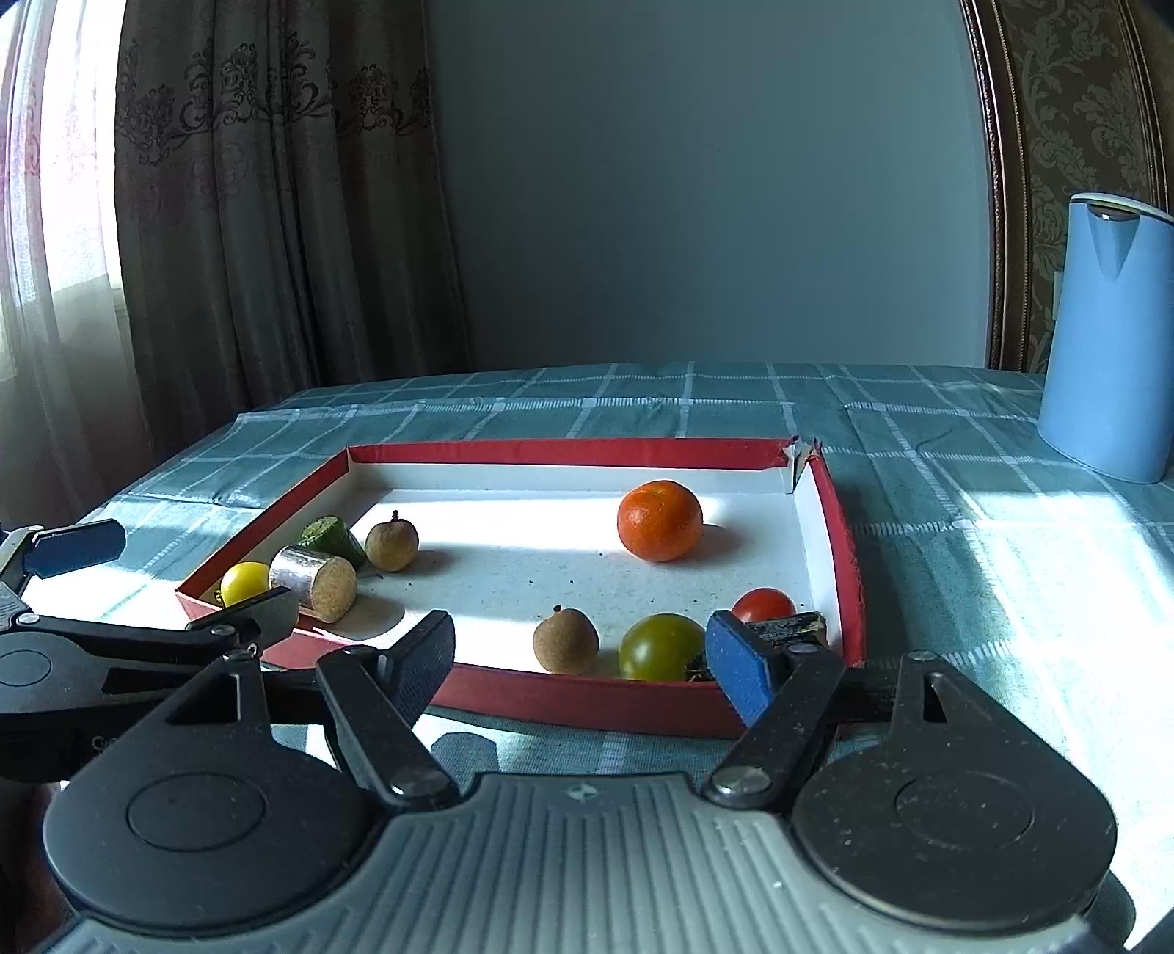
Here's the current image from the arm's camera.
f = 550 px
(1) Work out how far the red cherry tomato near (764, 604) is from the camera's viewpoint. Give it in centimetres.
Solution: 20.9 centimetres
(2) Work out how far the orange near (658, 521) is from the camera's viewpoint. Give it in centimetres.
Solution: 26.5 centimetres
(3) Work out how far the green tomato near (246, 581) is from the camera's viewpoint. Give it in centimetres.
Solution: 24.0 centimetres
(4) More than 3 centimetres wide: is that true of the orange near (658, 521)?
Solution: Yes
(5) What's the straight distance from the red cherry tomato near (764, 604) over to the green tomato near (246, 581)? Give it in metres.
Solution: 0.245 metres
